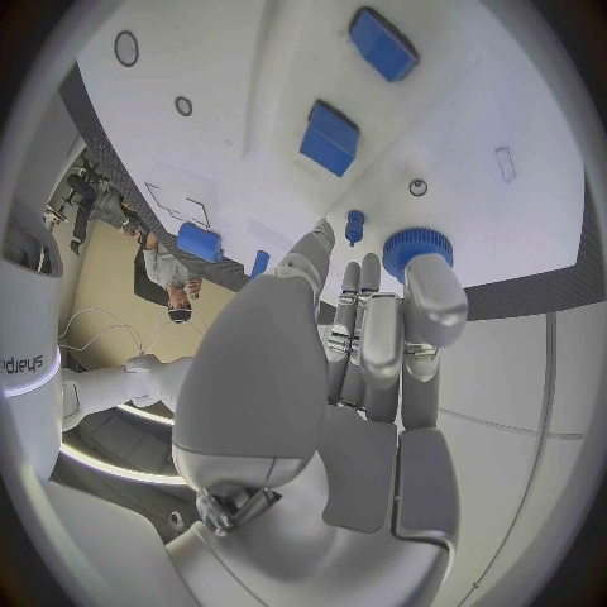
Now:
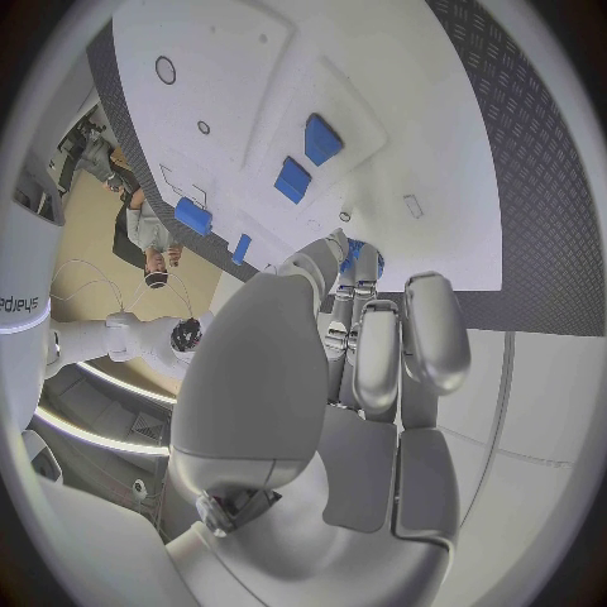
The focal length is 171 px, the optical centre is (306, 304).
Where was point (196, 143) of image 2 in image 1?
[180, 136]
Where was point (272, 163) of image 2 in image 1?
[290, 126]
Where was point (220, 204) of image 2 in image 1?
[227, 218]
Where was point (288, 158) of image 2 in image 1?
[319, 104]
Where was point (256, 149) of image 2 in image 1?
[261, 113]
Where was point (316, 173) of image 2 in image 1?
[368, 122]
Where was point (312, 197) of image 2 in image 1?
[360, 169]
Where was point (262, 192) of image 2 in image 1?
[278, 184]
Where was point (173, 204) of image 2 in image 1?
[175, 232]
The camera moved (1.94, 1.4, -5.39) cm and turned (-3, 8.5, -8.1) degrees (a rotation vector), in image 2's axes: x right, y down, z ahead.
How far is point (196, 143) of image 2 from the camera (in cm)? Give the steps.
In image 1: (180, 136)
Lens distortion: too large to triangulate
Depth ≈ 11.1 cm
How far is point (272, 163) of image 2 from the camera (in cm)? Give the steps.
In image 1: (290, 126)
Lens distortion: too large to triangulate
Depth ≈ 11.2 cm
